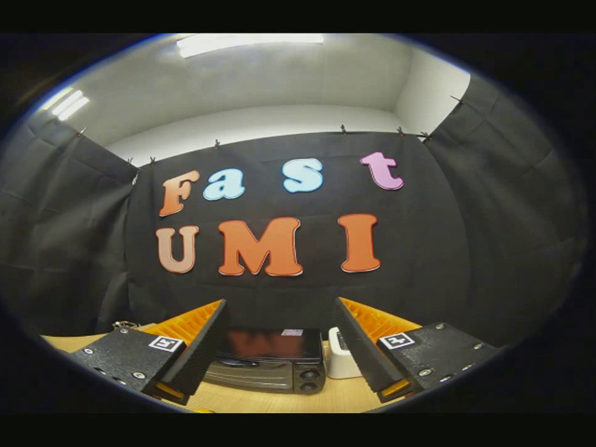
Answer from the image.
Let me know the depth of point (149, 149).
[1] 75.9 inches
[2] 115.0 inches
1
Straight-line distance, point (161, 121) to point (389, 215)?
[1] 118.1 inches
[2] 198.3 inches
1
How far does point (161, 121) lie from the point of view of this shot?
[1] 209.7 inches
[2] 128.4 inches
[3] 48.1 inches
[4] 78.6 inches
4
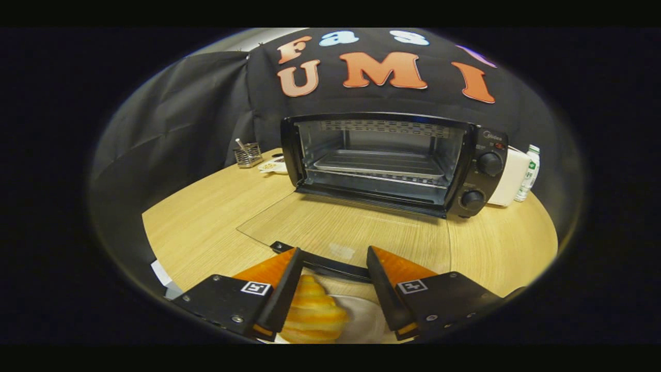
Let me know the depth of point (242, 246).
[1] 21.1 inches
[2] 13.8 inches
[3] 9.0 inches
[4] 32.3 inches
3
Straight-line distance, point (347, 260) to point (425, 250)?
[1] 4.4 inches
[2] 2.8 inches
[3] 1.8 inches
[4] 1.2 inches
1
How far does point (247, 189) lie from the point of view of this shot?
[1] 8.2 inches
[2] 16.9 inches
2
